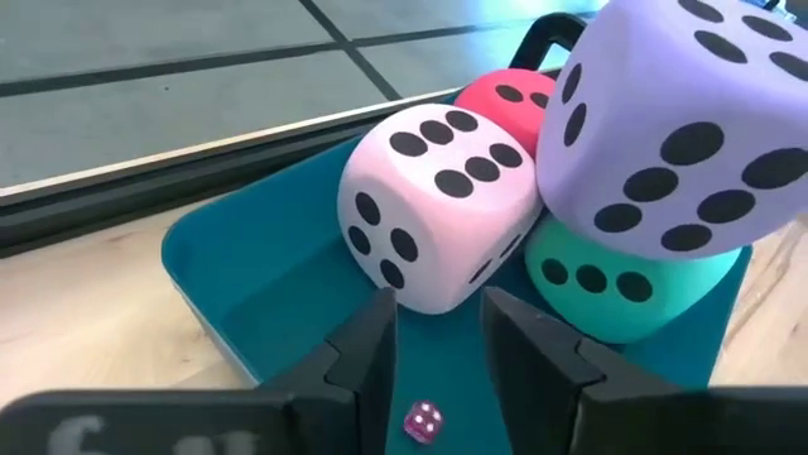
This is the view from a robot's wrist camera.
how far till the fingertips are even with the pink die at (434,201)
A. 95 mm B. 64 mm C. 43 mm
B. 64 mm
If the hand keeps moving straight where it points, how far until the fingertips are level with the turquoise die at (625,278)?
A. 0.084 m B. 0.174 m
A. 0.084 m
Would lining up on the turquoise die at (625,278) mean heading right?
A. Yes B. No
A. Yes
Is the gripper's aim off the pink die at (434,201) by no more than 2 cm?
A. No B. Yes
B. Yes
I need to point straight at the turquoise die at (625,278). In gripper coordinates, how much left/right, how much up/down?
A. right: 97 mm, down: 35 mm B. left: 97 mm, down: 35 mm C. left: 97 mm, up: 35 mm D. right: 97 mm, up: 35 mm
A. right: 97 mm, down: 35 mm
